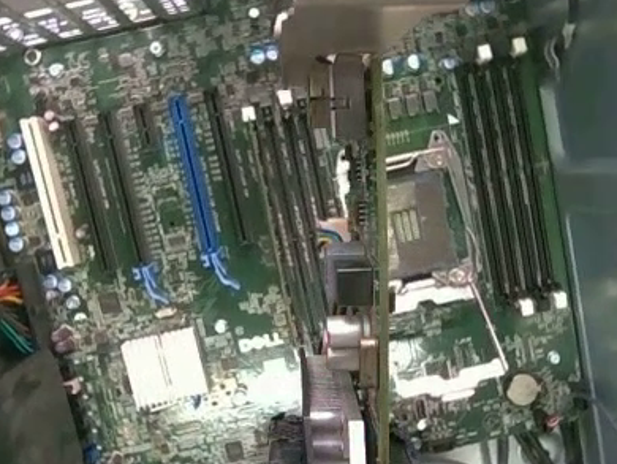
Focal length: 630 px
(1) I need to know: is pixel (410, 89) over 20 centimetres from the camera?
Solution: Yep
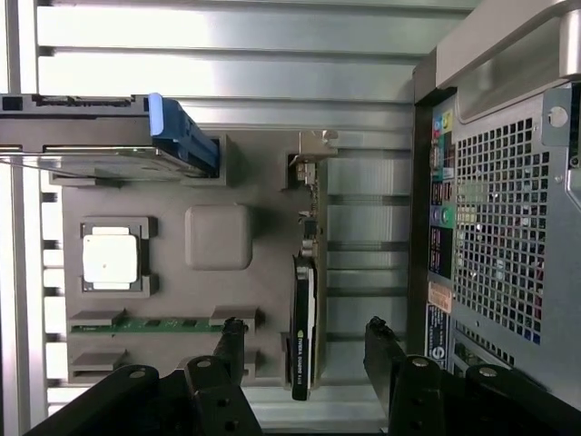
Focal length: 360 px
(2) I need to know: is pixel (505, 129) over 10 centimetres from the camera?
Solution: Yep
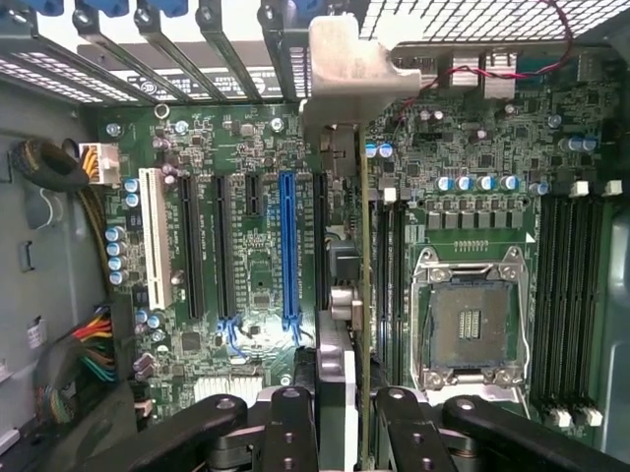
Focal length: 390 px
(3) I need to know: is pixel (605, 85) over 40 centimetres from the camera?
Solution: Nope
